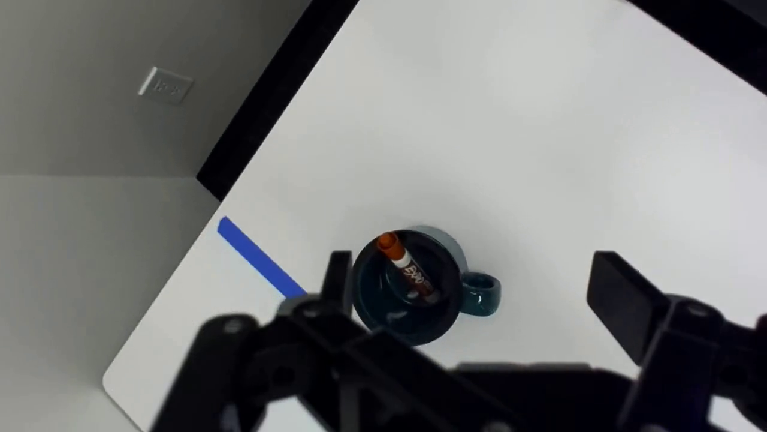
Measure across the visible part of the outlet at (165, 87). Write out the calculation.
True size ≈ 6.9 cm
Edges: (161, 101), (170, 72)
Apparent size = √((170 - 161)² + (101 - 72)²) = 30 px
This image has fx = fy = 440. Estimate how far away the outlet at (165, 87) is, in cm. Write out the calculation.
Depth = focal length × true size / apparent size = 440 × 6.9 / 30 = 101.2 cm
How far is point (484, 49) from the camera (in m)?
0.438
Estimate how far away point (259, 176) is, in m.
0.513
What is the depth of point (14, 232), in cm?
72.1
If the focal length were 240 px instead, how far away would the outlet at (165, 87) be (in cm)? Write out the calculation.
Depth = focal length × true size / apparent size = 240 × 6.9 / 30 = 55.2 cm
